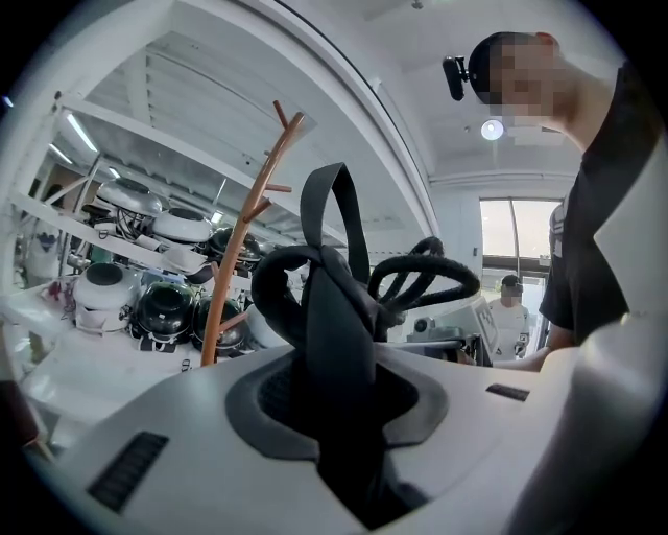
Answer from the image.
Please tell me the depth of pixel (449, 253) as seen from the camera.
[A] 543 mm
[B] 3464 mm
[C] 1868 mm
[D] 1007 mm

[B] 3464 mm

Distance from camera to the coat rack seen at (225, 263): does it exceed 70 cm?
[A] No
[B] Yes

[A] No

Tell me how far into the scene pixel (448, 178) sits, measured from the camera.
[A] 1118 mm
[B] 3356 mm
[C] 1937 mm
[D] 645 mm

[B] 3356 mm

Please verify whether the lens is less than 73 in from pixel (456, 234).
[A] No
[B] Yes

[A] No

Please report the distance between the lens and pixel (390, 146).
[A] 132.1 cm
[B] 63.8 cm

[A] 132.1 cm

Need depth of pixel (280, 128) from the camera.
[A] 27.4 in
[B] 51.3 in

[B] 51.3 in

